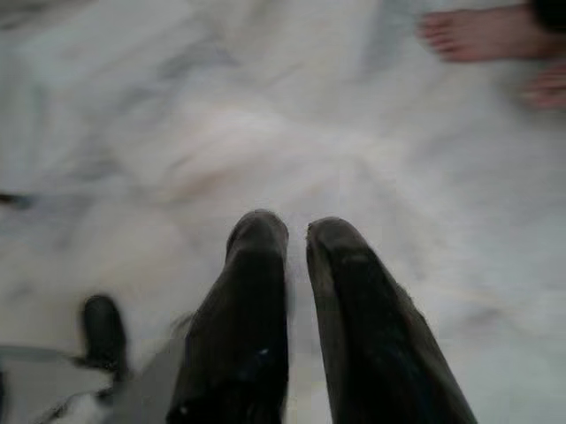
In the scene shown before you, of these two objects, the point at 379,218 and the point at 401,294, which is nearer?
the point at 401,294

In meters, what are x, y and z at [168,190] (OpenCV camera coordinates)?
(-0.203, -0.031, 0.634)

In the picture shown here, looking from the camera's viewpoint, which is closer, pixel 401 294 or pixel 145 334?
pixel 401 294

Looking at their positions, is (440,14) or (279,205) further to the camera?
(440,14)

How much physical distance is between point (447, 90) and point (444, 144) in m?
0.117

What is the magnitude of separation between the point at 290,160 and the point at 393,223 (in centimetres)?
24.3

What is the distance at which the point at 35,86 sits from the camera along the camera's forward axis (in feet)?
2.313

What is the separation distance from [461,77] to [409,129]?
0.553 feet

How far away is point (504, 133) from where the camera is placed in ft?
2.569

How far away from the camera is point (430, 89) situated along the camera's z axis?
29.92 inches

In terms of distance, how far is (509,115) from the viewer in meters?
0.786

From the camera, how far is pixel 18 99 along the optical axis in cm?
69.8

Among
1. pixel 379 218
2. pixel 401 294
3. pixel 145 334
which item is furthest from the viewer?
pixel 379 218

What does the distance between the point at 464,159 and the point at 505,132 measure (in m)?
0.113

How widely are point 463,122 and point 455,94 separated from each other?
0.064 m

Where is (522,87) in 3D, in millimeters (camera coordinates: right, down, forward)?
(532, -267, 791)

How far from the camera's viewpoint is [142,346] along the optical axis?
0.620 meters

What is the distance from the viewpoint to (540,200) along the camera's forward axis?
0.791 m

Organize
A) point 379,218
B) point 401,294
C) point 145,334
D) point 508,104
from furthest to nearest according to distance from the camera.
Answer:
point 508,104 → point 379,218 → point 145,334 → point 401,294

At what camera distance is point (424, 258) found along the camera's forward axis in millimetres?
724

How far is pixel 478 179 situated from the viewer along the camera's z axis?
0.779 metres

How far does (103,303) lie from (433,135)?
70.5 cm

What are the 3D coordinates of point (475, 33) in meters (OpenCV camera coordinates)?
(0.393, -0.358, 0.728)
